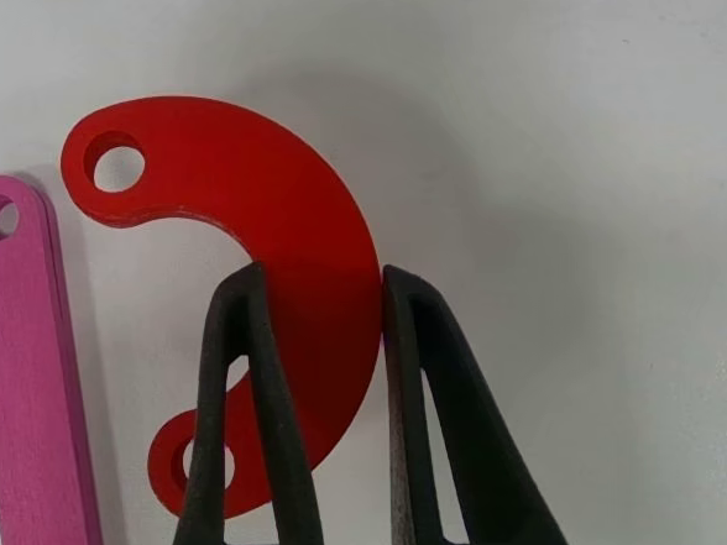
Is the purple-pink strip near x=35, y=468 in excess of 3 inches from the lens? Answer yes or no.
Yes
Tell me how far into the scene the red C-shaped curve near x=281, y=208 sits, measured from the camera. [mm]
About 126 millimetres.
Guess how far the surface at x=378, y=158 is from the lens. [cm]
Roughly 15.3 centimetres.
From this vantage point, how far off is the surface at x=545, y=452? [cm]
The depth is 14.6 centimetres.
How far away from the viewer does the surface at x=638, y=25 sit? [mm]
It's 153 millimetres away.
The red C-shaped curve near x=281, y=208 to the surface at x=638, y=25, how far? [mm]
Just about 76 millimetres.
